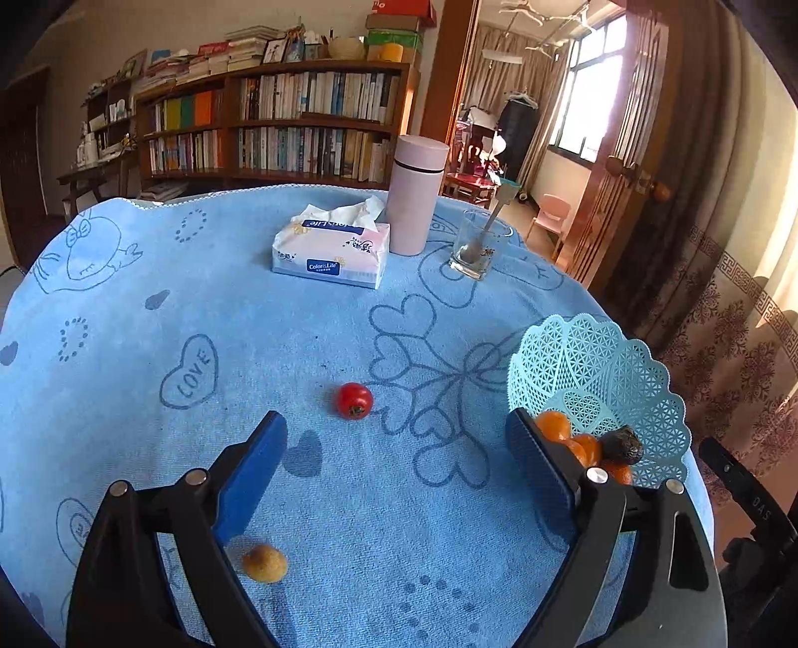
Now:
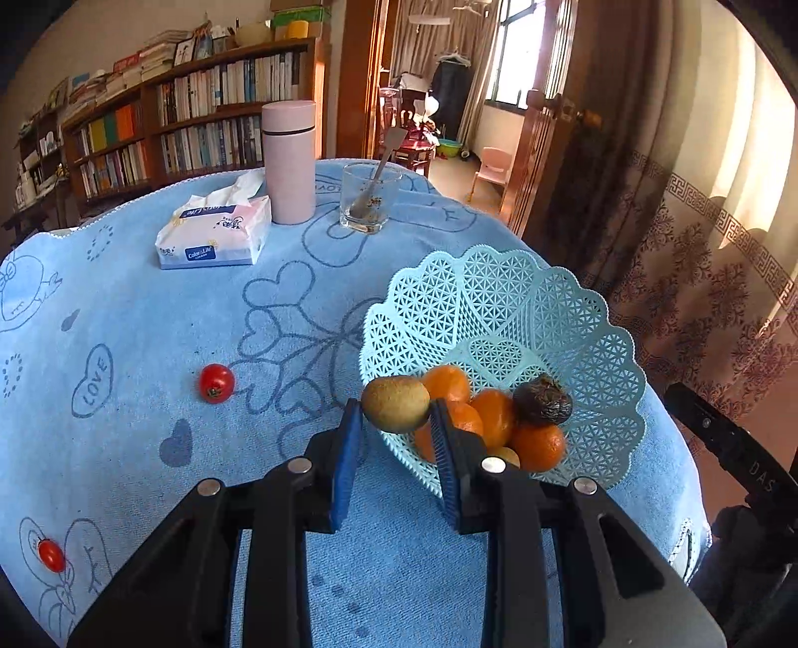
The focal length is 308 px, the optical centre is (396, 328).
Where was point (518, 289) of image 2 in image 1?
[604, 353]
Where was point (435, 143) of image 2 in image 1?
[497, 183]
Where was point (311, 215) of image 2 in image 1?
[422, 250]
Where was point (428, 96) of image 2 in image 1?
[496, 135]
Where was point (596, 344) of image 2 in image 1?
[656, 406]
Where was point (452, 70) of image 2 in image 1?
[520, 110]
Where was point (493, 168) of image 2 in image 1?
[550, 216]
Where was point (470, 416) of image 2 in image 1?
[581, 452]
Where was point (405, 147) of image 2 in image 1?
[469, 182]
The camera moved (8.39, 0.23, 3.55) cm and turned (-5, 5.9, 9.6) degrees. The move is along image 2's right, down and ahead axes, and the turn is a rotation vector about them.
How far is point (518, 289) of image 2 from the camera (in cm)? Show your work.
In image 1: (604, 353)
Lens distortion: too large to triangulate
Depth ≈ 26.1 cm
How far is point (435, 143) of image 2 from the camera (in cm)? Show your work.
In image 1: (497, 183)
Lens distortion: too large to triangulate
Depth ≈ 284.1 cm
